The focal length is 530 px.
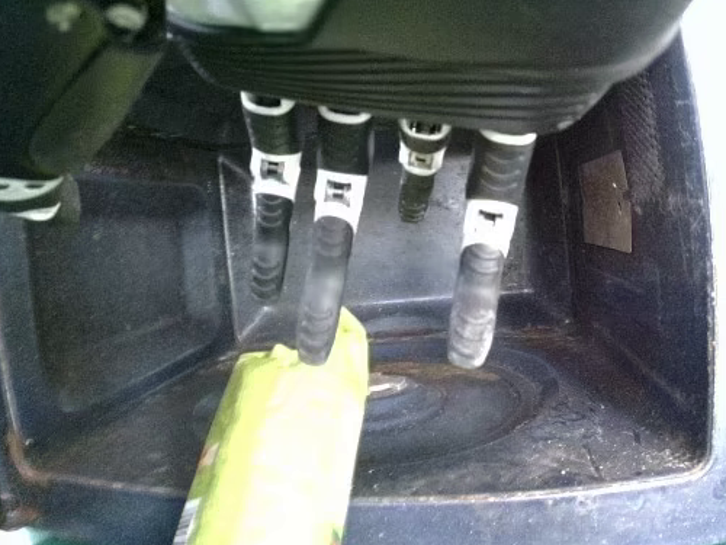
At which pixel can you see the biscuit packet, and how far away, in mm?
[275, 475], 172 mm

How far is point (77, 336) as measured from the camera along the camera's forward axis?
29.6cm

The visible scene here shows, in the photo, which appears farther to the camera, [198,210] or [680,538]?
[198,210]

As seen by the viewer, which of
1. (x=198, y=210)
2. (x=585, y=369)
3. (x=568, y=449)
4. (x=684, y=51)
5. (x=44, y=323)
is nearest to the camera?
(x=684, y=51)

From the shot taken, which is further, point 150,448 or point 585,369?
point 585,369

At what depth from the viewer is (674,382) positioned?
213 mm

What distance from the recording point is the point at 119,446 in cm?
25.6

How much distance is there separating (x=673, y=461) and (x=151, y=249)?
368 millimetres

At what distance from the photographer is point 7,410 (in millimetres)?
227

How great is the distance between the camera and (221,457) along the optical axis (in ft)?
0.592

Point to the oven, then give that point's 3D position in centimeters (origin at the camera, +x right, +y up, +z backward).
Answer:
(577, 534), at (8.2, -10.3, -18.3)

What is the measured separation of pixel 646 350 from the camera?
9.96 inches

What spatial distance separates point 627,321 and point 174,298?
1.110 feet

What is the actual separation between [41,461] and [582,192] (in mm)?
380

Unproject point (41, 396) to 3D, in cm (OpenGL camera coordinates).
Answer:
(-16.9, -6.8, -24.7)

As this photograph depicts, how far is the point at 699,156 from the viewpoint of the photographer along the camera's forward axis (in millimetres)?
164

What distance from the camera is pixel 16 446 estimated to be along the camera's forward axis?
22.9 cm

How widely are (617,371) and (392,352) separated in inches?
8.03

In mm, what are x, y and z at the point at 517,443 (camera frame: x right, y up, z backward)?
(70, -79, -231)
